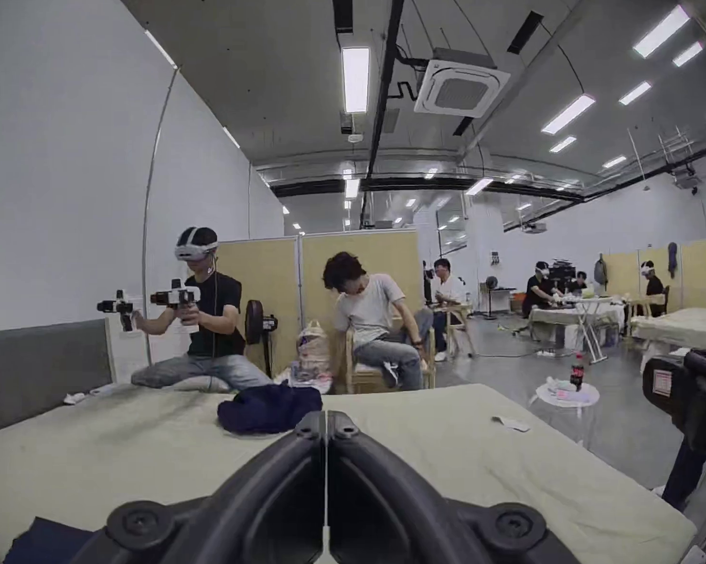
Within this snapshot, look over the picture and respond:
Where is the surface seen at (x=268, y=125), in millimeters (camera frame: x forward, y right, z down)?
(5928, -2047, -4000)

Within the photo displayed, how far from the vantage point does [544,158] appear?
7.217m

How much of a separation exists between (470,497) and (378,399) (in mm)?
665

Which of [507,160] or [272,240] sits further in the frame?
[507,160]

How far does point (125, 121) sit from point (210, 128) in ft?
4.891

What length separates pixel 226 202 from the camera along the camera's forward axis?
120.07 inches

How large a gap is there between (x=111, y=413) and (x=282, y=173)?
24.971 ft

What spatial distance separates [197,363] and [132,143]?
1.598 metres

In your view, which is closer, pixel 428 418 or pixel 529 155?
pixel 428 418

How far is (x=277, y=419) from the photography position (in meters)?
0.807

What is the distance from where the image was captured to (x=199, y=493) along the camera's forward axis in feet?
1.396

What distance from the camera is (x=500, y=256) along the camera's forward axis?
299.99 inches

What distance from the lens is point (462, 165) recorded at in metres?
7.233

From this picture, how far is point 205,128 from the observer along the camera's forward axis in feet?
7.885

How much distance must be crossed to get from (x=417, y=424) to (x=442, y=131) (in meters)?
8.160

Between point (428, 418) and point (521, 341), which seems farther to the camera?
point (521, 341)

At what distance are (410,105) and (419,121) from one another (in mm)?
776

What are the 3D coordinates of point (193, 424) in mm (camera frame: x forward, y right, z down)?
(774, -570, 516)

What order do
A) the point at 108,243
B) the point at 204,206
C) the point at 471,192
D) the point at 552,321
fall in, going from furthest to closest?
the point at 471,192 > the point at 552,321 > the point at 204,206 > the point at 108,243

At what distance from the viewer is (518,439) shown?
24.76 inches

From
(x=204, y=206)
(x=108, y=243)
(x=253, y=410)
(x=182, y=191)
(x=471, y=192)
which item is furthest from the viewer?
(x=471, y=192)

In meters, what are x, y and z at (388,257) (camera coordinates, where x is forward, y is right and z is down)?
(2.132, 0.282, -0.195)

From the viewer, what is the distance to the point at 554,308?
3513 millimetres
